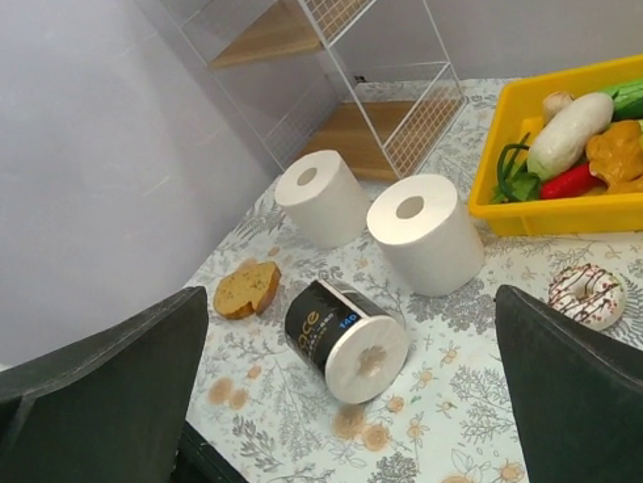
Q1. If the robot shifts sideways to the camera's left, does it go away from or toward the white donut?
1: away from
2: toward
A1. 1

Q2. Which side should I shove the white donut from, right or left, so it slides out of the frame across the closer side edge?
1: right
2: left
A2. 2

